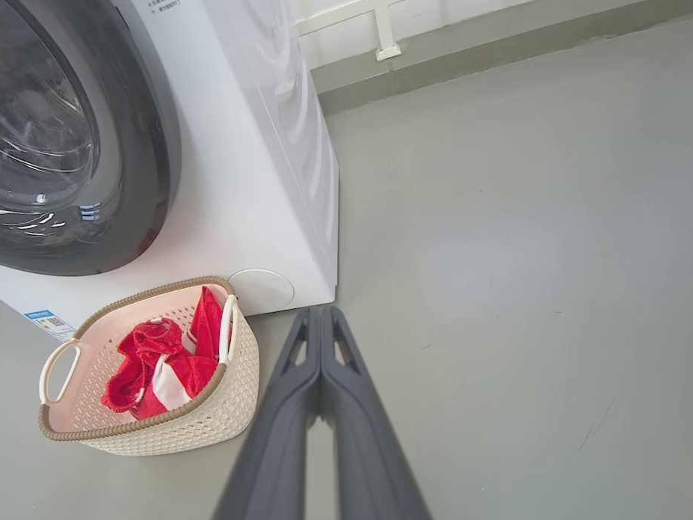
sensor-to-point [182, 129] distance (meters): 0.35
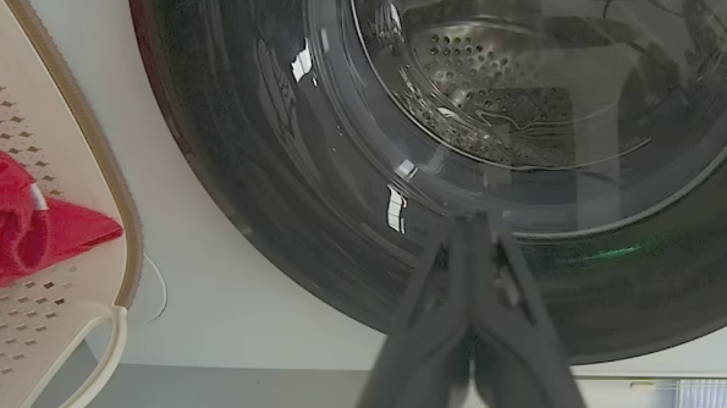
sensor-to-point [60, 259] distance (meters): 0.46
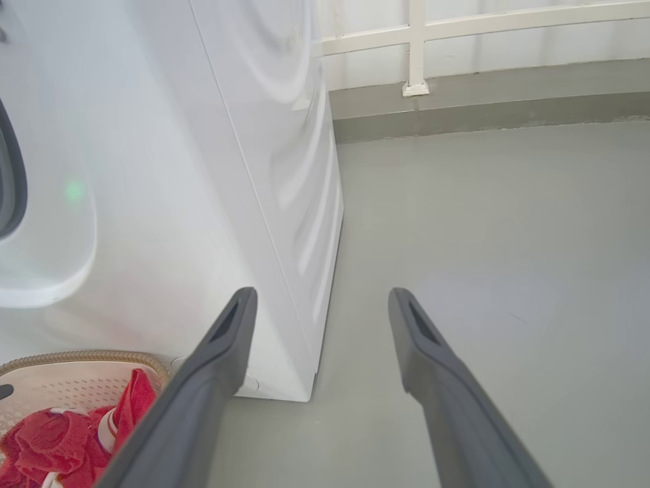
sensor-to-point [329, 51] distance (meters): 0.79
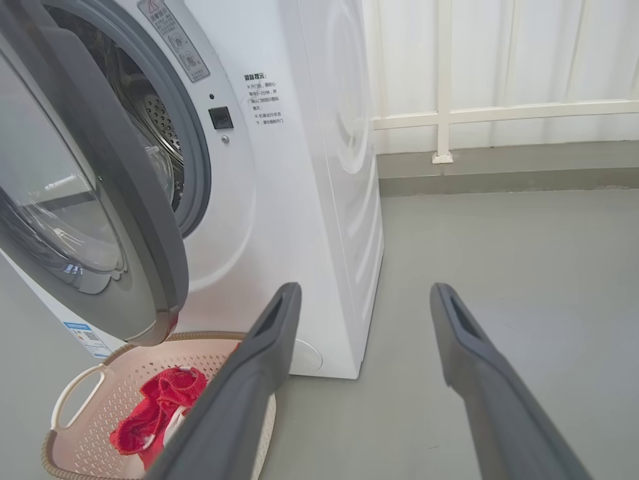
sensor-to-point [386, 361] distance (meters): 0.55
